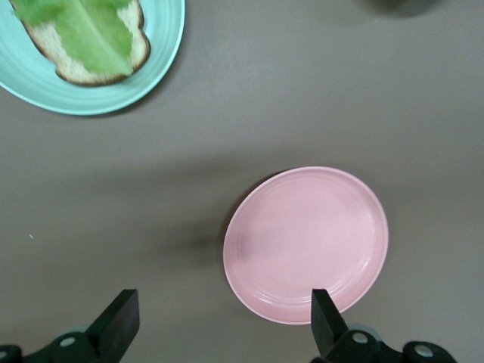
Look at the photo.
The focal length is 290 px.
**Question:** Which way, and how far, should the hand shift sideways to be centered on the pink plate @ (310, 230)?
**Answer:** Right by 91 mm

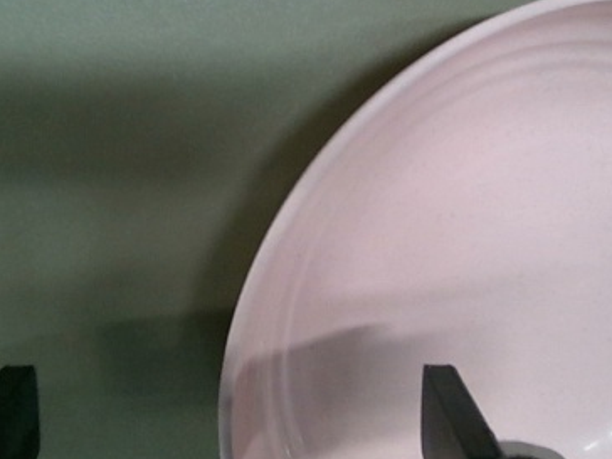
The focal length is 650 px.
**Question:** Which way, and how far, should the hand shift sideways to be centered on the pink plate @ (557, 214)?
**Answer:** Right by 90 mm

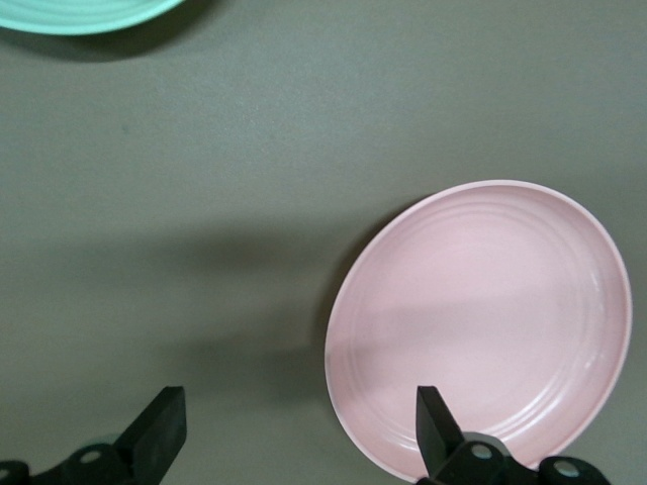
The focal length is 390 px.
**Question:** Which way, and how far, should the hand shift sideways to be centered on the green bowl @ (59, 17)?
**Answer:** Left by 112 mm

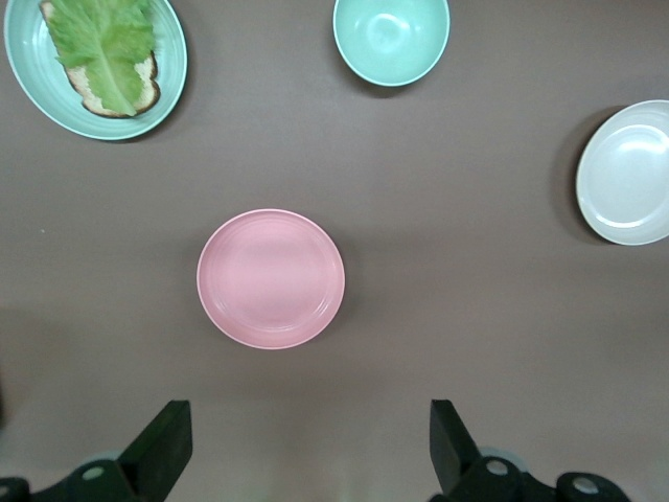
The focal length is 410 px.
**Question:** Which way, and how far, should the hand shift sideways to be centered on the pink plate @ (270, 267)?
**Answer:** Left by 84 mm

